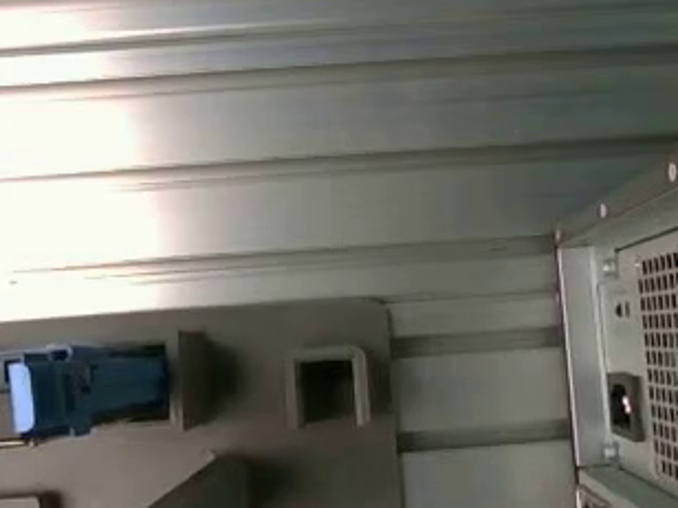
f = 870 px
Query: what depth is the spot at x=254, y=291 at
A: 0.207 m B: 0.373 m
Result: B
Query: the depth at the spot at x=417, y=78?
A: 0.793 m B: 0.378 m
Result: B
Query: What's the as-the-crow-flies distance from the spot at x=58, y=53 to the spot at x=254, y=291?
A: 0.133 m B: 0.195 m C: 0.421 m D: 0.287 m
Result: A
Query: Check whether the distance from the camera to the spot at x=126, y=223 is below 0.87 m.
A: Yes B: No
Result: A
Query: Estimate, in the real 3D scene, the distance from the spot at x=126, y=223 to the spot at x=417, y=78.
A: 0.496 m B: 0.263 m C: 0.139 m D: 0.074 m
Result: C
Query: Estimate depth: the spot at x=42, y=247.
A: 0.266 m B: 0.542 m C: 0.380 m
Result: C
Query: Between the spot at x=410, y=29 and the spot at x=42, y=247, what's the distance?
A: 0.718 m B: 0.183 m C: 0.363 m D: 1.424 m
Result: B
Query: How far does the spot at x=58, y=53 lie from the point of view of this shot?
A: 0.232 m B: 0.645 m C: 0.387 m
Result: C
